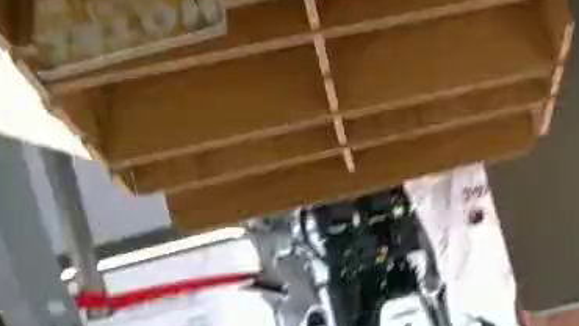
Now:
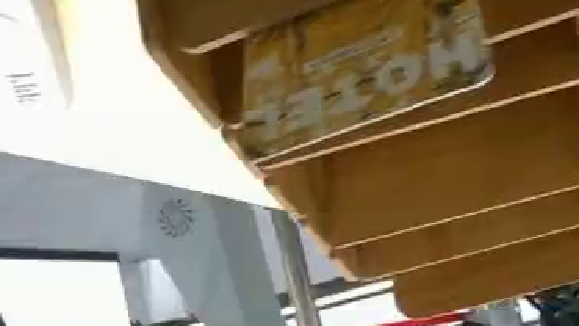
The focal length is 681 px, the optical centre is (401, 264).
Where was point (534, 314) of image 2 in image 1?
[324, 272]
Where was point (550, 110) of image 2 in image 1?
[289, 64]
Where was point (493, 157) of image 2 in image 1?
[249, 95]
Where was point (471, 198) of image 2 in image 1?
[230, 127]
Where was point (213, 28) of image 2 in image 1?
out of view
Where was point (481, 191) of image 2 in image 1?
[238, 122]
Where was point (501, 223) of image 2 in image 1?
[258, 151]
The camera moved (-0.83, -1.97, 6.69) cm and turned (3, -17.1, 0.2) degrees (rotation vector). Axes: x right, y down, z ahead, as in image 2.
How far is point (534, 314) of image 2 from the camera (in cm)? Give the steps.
Match in image 1: (324, 272)
Lens distortion: small
Without the rotation = (324, 272) rotated by (-3, 17.1, -0.2) degrees = (529, 308)
Parallax in y = 308 − 314 = -6 px, too small to triangulate
Estimated depth ≈ 223.3 cm
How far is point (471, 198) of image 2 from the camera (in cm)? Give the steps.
Match in image 1: (230, 127)
Lens distortion: small
Without the rotation = (230, 127) rotated by (-3, 17.1, -0.2) degrees = (437, 168)
Parallax in x = 437 − 471 = -34 px
Pixels from centre = 437 − 401 = 36 px
Depth = (focal length × move right − pixels from centre × move ahead) ÷ parallax = (681 × (-0.83) − 36 × 6.69) ÷ (-34) = (-565.23 − 240.84) ÷ (-34) = -806.07 ÷ (-34) = 23.7 cm
